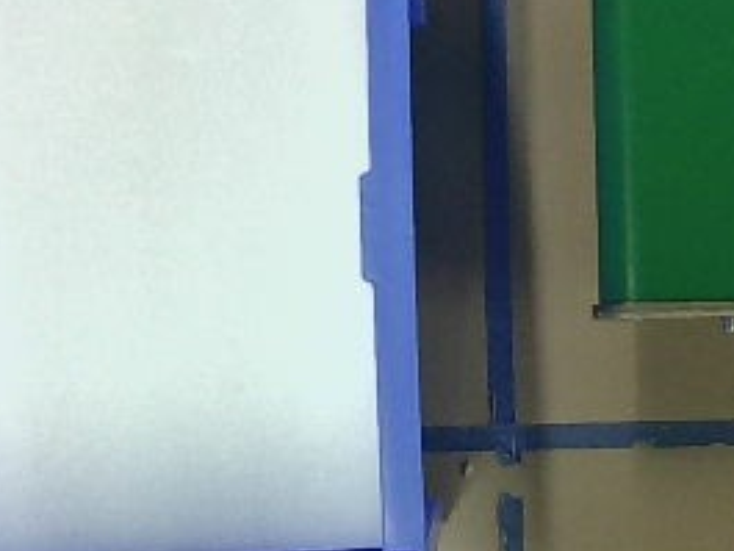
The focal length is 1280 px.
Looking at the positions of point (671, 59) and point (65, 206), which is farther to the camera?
point (65, 206)

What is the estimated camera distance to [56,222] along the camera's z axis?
474mm

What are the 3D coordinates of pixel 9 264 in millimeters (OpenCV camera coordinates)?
(-127, -3, 474)

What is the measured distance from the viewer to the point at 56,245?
1.552 ft

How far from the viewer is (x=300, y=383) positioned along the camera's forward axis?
0.462m

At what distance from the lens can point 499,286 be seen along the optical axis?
49.1cm

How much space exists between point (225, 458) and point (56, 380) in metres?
0.067

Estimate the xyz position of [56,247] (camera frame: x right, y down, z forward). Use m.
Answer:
(-0.111, -0.009, 0.473)

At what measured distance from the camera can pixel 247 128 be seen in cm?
47.1

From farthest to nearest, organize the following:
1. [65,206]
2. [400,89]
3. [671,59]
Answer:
[65,206]
[671,59]
[400,89]

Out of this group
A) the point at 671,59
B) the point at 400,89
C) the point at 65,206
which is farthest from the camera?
the point at 65,206

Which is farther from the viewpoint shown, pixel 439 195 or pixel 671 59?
pixel 439 195

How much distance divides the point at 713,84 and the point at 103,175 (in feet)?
0.709

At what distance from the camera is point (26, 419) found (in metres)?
0.469

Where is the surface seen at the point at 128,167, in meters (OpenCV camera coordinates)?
(-0.085, -0.038, 0.474)

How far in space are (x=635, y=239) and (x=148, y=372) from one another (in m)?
0.180

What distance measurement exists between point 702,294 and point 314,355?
14.0 cm

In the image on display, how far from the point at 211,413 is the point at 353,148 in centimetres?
10.8

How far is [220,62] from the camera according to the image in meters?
0.474

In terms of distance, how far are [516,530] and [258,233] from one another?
148 millimetres

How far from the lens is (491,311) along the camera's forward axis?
0.490m

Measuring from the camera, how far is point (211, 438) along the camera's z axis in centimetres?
46.3
